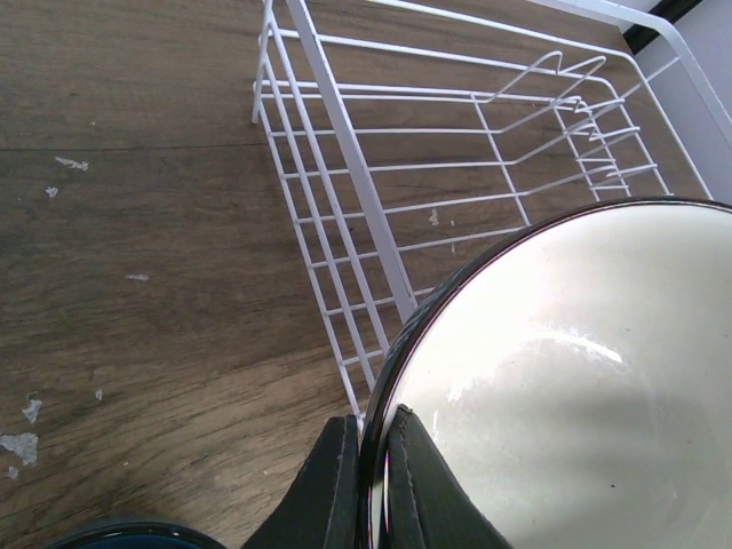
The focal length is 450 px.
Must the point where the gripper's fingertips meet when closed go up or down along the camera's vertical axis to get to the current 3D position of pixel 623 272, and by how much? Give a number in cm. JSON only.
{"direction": "up", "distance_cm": 3.6}

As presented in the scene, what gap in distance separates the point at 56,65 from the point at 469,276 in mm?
278

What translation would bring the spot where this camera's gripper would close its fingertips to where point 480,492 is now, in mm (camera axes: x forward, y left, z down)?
(26, -29, 23)

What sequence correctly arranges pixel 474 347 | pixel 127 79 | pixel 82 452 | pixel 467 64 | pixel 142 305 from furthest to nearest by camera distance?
pixel 467 64, pixel 127 79, pixel 142 305, pixel 82 452, pixel 474 347

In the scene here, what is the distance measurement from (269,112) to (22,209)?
15.8 cm

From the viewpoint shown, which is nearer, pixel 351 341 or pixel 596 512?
pixel 596 512

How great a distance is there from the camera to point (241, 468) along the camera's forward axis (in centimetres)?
21.9

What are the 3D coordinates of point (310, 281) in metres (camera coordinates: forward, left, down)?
(0.274, 0.037, 0.002)

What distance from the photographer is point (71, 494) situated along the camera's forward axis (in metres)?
0.185

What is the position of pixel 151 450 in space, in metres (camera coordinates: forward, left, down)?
(0.204, 0.101, 0.079)

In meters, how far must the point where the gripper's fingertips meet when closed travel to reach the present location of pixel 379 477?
0.014

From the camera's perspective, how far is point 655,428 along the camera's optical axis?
0.131 meters

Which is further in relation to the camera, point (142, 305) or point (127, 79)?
point (127, 79)

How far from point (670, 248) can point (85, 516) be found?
0.772 ft

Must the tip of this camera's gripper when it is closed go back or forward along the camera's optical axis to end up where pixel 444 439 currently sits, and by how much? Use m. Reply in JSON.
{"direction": "forward", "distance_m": 0.019}

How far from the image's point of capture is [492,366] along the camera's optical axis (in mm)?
121

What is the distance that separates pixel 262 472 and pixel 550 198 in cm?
35.0

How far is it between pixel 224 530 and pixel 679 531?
181mm

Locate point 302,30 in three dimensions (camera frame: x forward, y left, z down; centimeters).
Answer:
(18.6, 2.9, -10.4)

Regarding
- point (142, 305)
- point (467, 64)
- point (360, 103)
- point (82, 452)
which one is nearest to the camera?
point (82, 452)

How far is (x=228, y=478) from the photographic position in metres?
0.215

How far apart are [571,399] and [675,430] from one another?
0.104 ft

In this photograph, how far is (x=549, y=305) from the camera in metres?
0.120

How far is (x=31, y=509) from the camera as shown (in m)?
0.178

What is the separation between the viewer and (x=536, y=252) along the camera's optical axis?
0.107m

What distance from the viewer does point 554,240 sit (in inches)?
4.18
